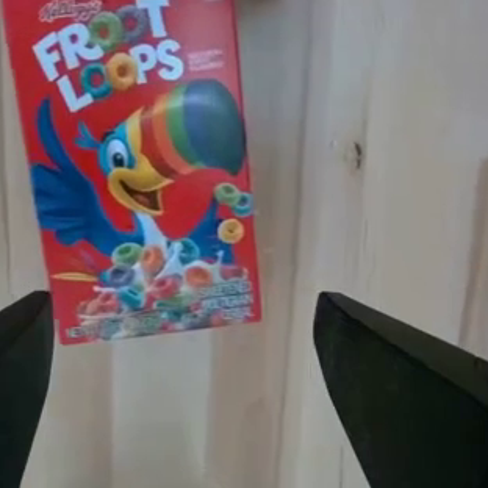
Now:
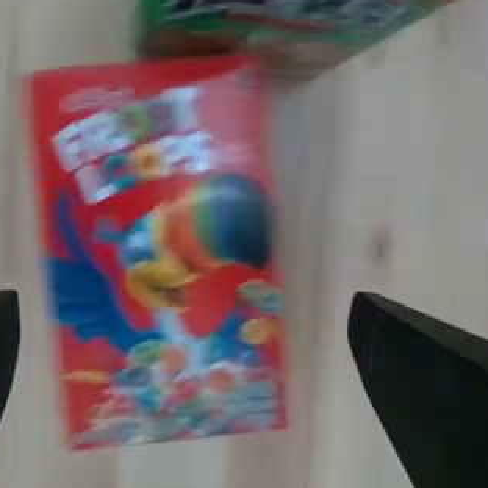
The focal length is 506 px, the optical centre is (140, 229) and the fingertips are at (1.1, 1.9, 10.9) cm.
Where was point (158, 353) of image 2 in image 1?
[138, 254]
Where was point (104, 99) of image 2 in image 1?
[78, 9]
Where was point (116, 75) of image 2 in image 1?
out of view
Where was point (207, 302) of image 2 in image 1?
[182, 205]
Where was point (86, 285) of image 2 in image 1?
[70, 190]
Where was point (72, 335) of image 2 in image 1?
[58, 238]
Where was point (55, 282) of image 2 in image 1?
[41, 188]
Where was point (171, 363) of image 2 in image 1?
[151, 263]
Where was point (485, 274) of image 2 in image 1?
[461, 178]
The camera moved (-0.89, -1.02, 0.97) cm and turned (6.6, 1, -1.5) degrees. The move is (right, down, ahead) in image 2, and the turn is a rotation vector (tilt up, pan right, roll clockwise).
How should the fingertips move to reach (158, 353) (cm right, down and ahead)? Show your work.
In image 1: (138, 254)
Lens distortion: small
Without the rotation = (138, 254) rotated by (-6.6, -1, 1.5) degrees = (128, 313)
Parallax in y = 313 - 353 = -40 px
Pixels from centre = 313 - 229 = 84 px
Depth = (focal length · move down - pixels from centre · move ahead) / parallax = (506 · (-1.02) - 84 · 0.97) / (-40) = (-516.12 - 81.48) / (-40) = -597.6 / (-40) = 14.9 cm
Right of the camera = (x - centre x) · depth / focal length = (158 - 140) · 14.9 / 506 = 0.5 cm
Down from the camera = (y - centre y) · depth / focal length = (353 - 229) · 14.9 / 506 = 3.7 cm
From the fingertips = (right, down, depth) - fingertips = (0.5, 3.7, 14.9) - (1.1, 1.9, 10.9) = (-0.6, 1.8, 4.0) cm
Between the fingers? no
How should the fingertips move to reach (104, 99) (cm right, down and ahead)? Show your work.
In image 1: (78, 9)
Lens distortion: small
Without the rotation = (78, 9) rotated by (-6.6, -1, 1.5) degrees = (77, 73)
Parallax in x = 77 - 104 = -27 px
Pixels from centre = 77 - 140 = -63 px
Depth = (focal length · move right - pixels from centre · move ahead) / parallax = (506 · (-0.89) - (-63) · 0.97) / (-27) = (-450.34 - (-61.11)) / (-27) = -389.23 / (-27) = 14.4 cm
Right of the camera = (x - centre x) · depth / focal length = (104 - 140) · 14.4 / 506 = -1.0 cm
Down from the camera = (y - centre y) · depth / focal length = (99 - 229) · 14.4 / 506 = -3.7 cm
From the fingertips = (right, down, depth) - fingertips = (-1.0, -3.7, 14.4) - (1.1, 1.9, 10.9) = (-2.1, -5.6, 3.5) cm
Between the fingers? no
